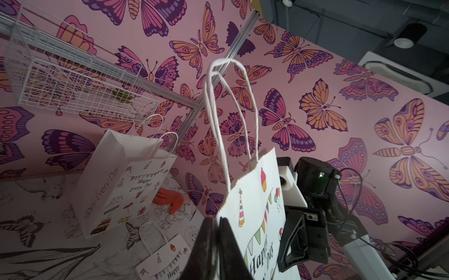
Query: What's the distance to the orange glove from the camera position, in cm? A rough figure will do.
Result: Around 76 centimeters.
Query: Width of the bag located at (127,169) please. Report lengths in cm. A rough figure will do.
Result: roughly 24 centimeters
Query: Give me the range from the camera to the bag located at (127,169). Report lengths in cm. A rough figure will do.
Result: 41 centimeters from the camera.
